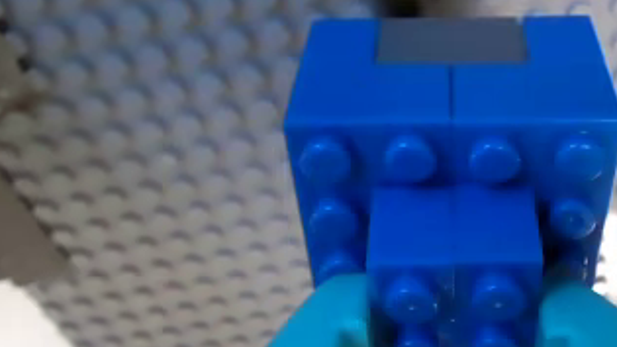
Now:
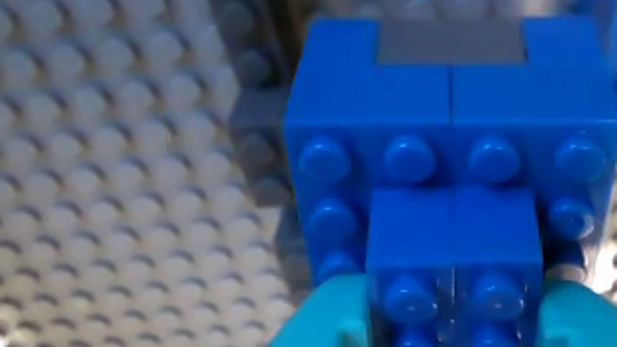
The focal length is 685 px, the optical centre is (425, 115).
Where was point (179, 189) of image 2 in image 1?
[268, 20]
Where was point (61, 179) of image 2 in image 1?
[154, 14]
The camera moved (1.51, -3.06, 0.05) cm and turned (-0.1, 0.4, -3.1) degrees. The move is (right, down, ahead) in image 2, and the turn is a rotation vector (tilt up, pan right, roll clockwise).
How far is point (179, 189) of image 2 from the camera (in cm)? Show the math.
In image 1: (268, 20)
Lens distortion: small
Without the rotation = (268, 20) rotated by (0.1, -0.4, 3.1) degrees = (268, 10)
Shift in y = 10 - 189 = -179 px
Pixels from centre = 10 - 115 = -105 px
Depth = (focal length * move down - pixels from centre * move ahead) / shift = (685 * (-3.06) - (-105) * 0.05) / (-179) = (-2096.1 - (-5.25)) / (-179) = -2090.85 / (-179) = 11.7 cm
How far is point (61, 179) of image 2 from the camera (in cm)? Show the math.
In image 1: (154, 14)
Lens distortion: small
Without the rotation = (154, 14) rotated by (0.1, -0.4, 3.1) degrees = (154, -2)
Shift in y = -2 - 179 = -181 px
Pixels from centre = -2 - 115 = -117 px
Depth = (focal length * move down - pixels from centre * move ahead) / shift = (685 * (-3.06) - (-117) * 0.05) / (-181) = (-2096.1 - (-5.85)) / (-181) = -2090.25 / (-181) = 11.5 cm
